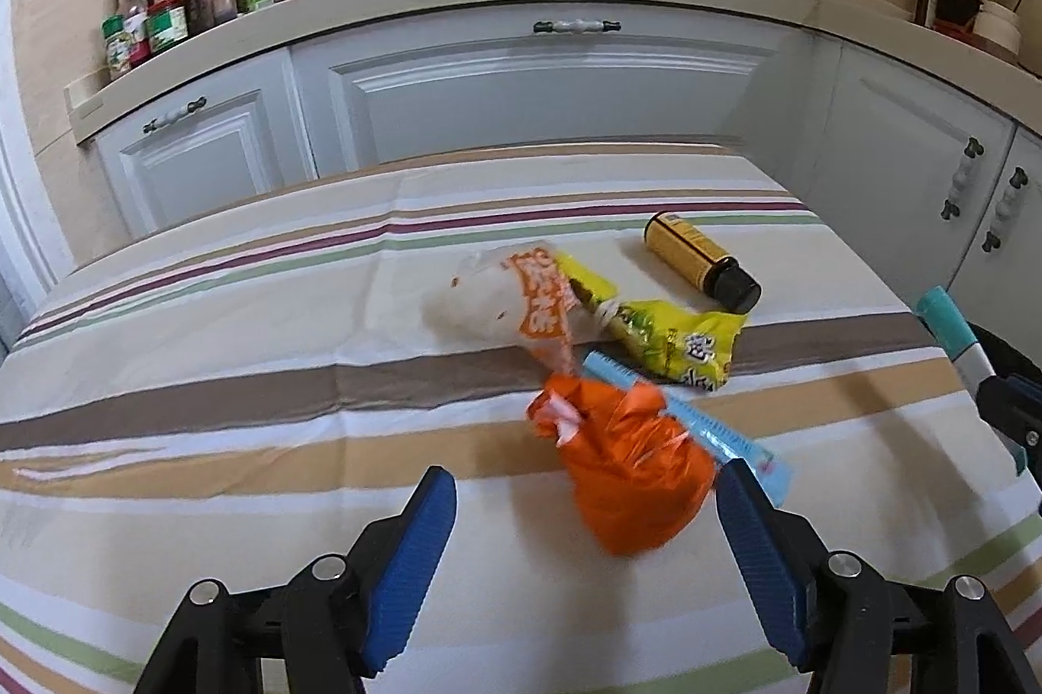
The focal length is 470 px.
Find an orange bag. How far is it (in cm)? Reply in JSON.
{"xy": [640, 474], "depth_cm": 12.3}
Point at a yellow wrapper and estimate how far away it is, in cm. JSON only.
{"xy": [686, 347], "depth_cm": 18.2}
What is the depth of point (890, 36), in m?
0.431
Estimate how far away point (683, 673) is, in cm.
10.9
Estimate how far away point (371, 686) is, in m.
0.100
